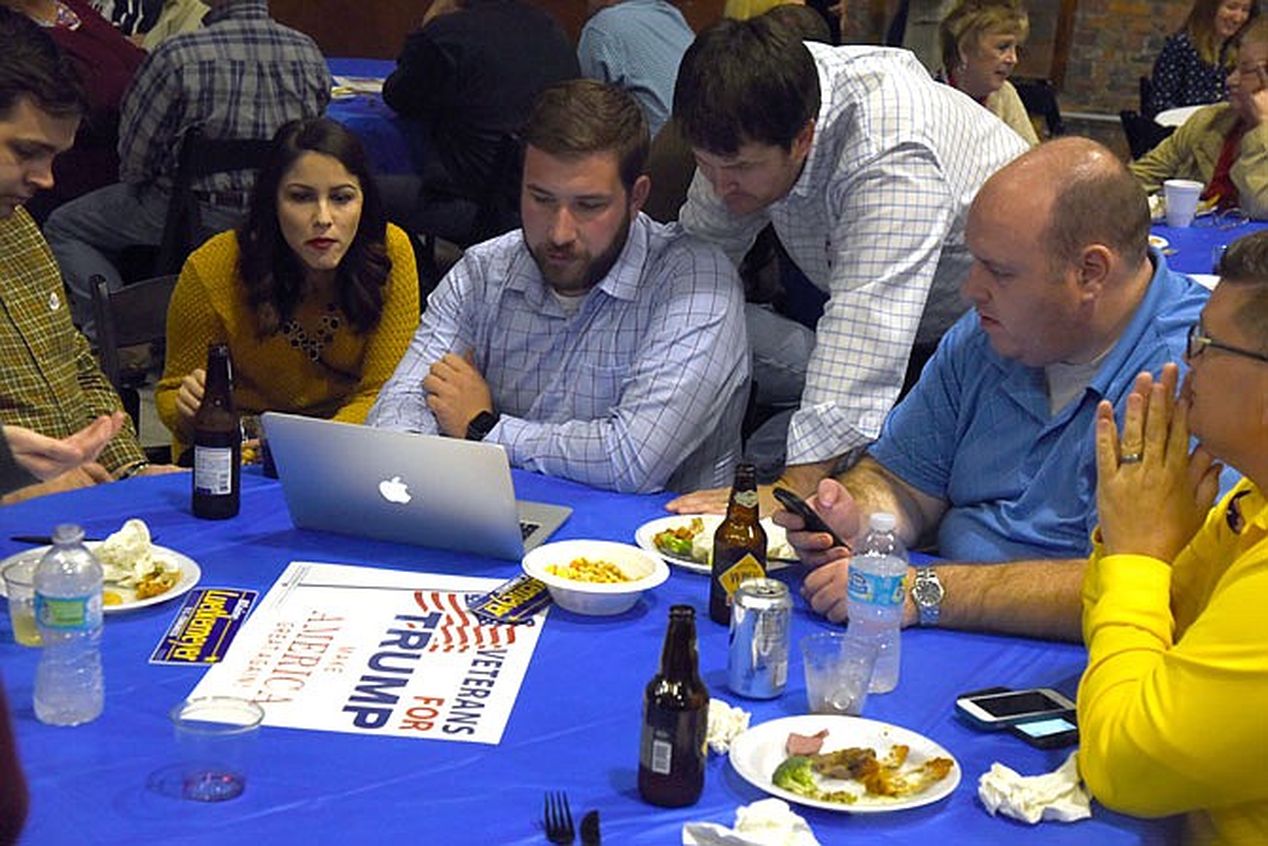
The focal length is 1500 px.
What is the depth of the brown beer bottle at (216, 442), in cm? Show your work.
Edges: (216, 343), (216, 520)
Actual size ≈ 28.5 cm
Apparent size = 520 - 343 = 177 px
Distance from the camera = focal length · actual size / apparent size = 1500 · 28.5 / 177 = 241.5 cm
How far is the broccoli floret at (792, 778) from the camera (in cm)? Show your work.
Edges: (772, 782), (816, 782)
Actual size ≈ 5.0 cm
Apparent size = 816 - 772 = 44 px
Distance from the camera = focal length · actual size / apparent size = 1500 · 5.0 / 44 = 170.5 cm
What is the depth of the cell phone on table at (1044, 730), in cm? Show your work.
Edges: (1015, 735), (1077, 726)
Actual size ≈ 7.6 cm
Apparent size = √((1077 - 1015)² + (735 - 726)²) = 63 px
Distance from the camera = focal length · actual size / apparent size = 1500 · 7.6 / 63 = 181.0 cm
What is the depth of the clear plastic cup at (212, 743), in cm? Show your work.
Edges: (218, 696), (218, 802)
Actual size ≈ 11.4 cm
Apparent size = 802 - 696 = 106 px
Distance from the camera = focal length · actual size / apparent size = 1500 · 11.4 / 106 = 161.3 cm
